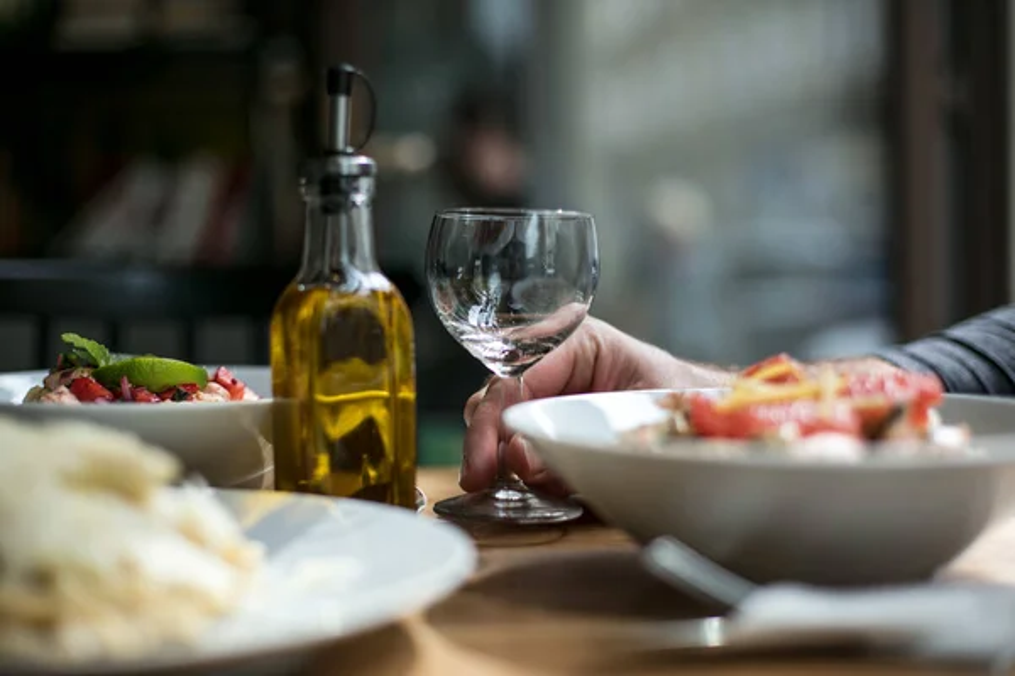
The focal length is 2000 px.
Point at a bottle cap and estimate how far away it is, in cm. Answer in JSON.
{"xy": [344, 109], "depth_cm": 93.3}
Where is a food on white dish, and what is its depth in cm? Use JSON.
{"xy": [812, 413], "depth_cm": 82.1}
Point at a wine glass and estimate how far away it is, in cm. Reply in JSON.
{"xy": [511, 320], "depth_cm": 100.7}
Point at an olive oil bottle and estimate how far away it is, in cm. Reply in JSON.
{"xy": [342, 340], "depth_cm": 93.9}
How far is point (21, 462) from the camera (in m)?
0.722
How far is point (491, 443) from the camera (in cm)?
106.2
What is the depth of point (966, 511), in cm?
79.1
